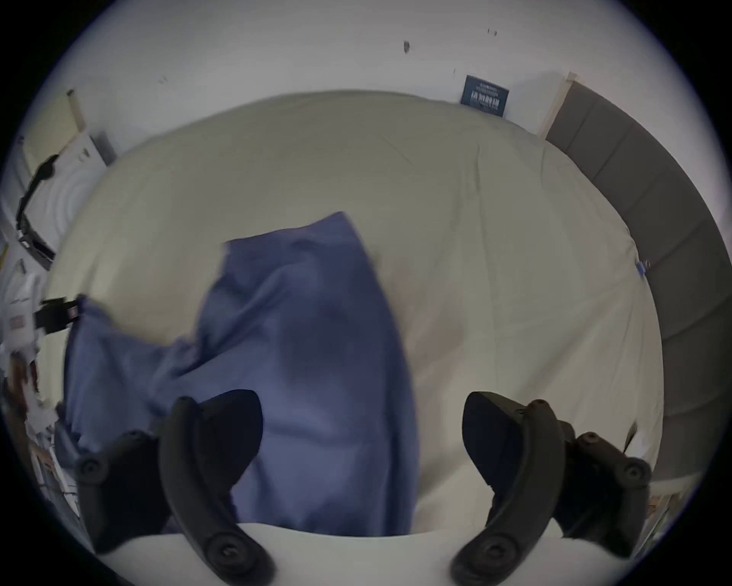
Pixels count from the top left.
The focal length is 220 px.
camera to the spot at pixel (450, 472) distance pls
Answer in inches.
4.7

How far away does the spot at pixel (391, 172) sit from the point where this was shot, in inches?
9.3

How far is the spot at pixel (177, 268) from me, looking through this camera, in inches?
6.9

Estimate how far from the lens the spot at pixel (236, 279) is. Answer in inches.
6.7

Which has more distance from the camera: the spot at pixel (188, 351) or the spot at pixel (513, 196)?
spot at pixel (513, 196)

